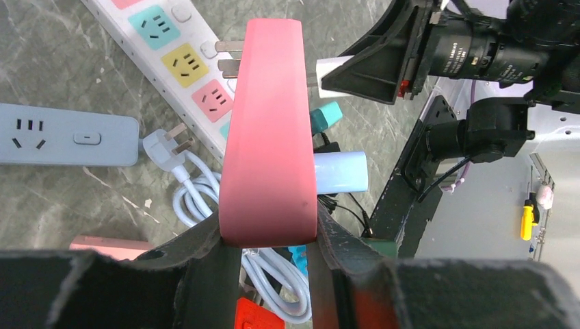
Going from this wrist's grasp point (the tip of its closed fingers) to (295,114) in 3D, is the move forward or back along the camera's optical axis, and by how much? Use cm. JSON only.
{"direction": "back", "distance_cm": 4.1}

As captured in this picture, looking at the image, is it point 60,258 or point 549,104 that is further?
point 549,104

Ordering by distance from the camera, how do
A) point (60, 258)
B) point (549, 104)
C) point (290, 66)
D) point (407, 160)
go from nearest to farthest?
point (60, 258) → point (290, 66) → point (549, 104) → point (407, 160)

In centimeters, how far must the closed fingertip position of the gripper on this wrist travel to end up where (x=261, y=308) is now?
18.0

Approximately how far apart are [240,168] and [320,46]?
14.66 inches

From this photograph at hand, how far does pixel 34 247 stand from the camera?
0.773 ft

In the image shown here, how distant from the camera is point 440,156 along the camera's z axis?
0.50 meters

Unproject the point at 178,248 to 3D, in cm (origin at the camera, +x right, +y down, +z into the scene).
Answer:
(-3.0, 2.3, 8.1)

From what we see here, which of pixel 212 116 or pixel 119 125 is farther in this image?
pixel 212 116

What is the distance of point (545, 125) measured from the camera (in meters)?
0.38

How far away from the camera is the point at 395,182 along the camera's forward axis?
47.5 cm

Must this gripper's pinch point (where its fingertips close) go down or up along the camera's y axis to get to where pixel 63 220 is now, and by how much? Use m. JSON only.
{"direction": "down", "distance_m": 0.028}

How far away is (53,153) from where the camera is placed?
0.739 feet

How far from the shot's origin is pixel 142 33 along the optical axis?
0.871 ft

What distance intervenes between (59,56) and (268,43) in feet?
0.74

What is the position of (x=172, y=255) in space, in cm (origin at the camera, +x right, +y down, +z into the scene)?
(-3.0, 2.2, 7.4)

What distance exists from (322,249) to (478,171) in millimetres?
664

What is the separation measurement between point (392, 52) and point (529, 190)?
0.72m

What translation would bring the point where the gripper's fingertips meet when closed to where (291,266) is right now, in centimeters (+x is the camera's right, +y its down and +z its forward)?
(0.9, 8.2, 14.5)

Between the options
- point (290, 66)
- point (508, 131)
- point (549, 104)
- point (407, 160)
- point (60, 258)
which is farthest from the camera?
point (407, 160)

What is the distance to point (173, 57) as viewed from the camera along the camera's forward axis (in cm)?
27.8

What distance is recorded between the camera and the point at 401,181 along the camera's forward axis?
18.97 inches

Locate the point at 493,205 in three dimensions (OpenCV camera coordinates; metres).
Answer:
(0.450, 0.087, 0.644)

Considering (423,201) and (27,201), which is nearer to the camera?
(27,201)

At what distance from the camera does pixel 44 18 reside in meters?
0.25

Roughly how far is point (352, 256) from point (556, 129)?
1.480 feet

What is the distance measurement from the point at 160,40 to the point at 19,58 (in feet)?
0.36
